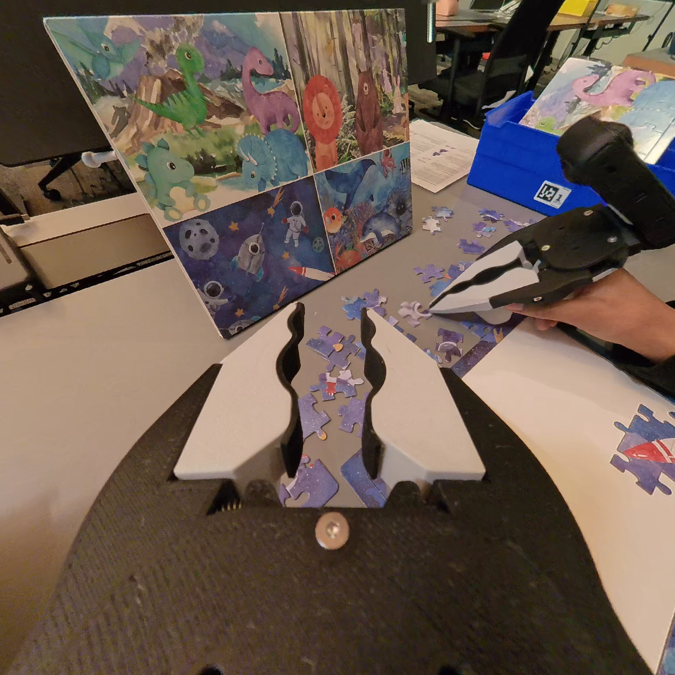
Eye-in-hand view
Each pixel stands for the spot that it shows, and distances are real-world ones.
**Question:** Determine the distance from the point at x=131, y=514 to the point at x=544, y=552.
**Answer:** 7.8 centimetres

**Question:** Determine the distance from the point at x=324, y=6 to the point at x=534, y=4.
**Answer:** 206.3 centimetres

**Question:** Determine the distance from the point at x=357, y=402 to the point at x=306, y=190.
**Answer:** 21.1 centimetres

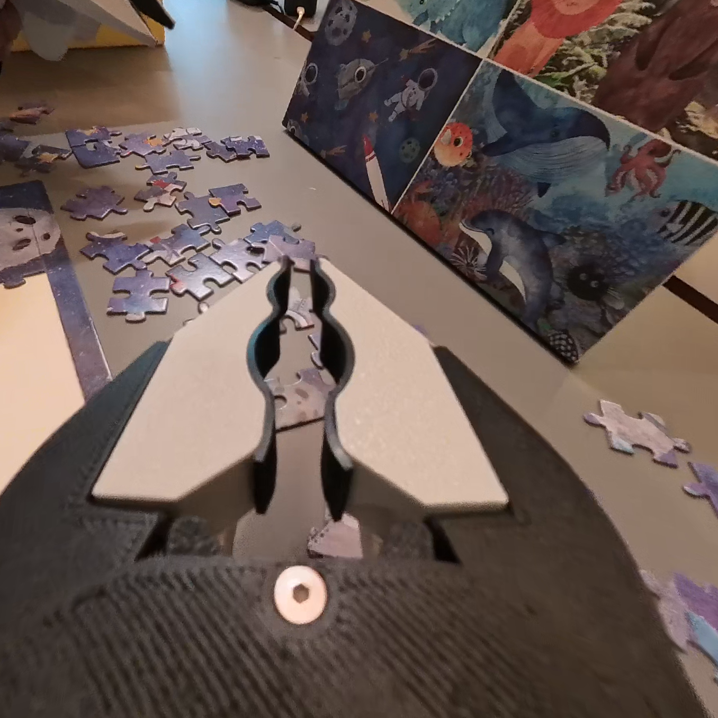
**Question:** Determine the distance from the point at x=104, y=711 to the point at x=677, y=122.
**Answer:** 27.4 centimetres

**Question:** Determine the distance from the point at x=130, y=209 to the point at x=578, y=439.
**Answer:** 29.5 centimetres

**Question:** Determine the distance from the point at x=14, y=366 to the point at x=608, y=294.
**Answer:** 29.6 centimetres

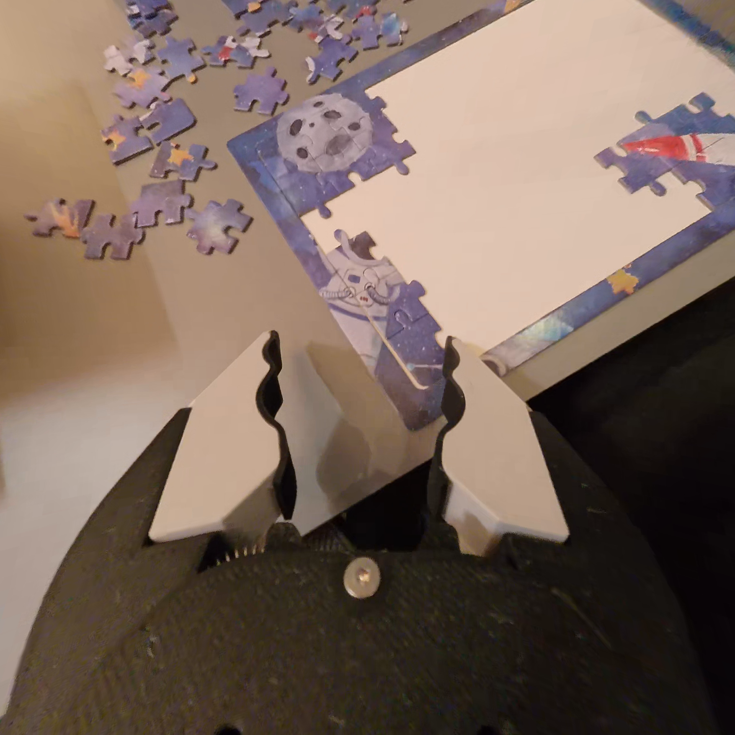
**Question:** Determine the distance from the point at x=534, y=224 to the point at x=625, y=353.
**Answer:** 8.3 centimetres

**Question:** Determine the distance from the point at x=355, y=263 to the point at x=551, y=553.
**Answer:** 15.4 centimetres

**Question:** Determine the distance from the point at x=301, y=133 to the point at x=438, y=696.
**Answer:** 25.4 centimetres

